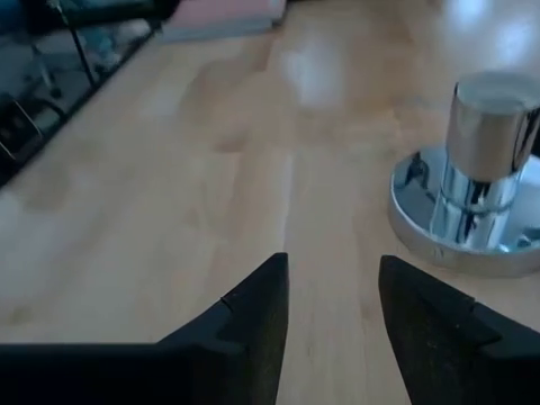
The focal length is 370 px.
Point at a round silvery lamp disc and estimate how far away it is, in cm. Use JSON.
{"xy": [483, 203], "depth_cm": 18.7}
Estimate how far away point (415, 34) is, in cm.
43.2
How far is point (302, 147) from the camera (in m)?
0.29
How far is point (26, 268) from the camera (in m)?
0.23
